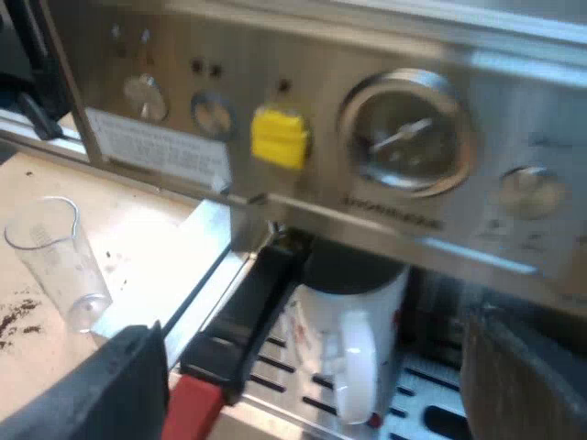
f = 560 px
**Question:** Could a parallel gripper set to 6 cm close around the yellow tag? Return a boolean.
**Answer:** true

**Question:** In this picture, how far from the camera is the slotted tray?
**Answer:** 38.2 cm

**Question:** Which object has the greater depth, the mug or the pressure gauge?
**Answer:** the mug

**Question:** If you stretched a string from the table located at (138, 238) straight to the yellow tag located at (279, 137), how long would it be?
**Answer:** 38.5 cm

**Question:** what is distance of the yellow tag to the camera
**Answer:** 20.1 cm

